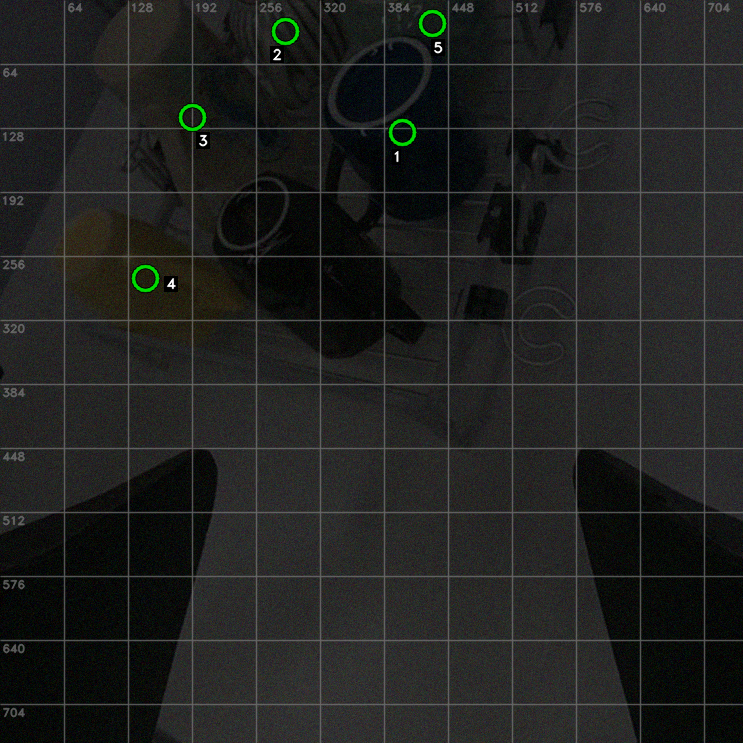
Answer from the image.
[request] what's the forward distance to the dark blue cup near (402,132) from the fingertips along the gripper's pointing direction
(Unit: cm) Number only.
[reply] 26.1
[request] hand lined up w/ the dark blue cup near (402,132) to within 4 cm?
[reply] No.
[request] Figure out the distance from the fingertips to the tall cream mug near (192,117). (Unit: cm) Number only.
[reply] 36.0
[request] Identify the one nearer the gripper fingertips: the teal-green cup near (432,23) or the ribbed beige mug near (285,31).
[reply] teal-green cup
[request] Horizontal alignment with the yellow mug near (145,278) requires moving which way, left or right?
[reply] left
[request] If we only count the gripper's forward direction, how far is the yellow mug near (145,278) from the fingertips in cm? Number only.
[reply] 23.2
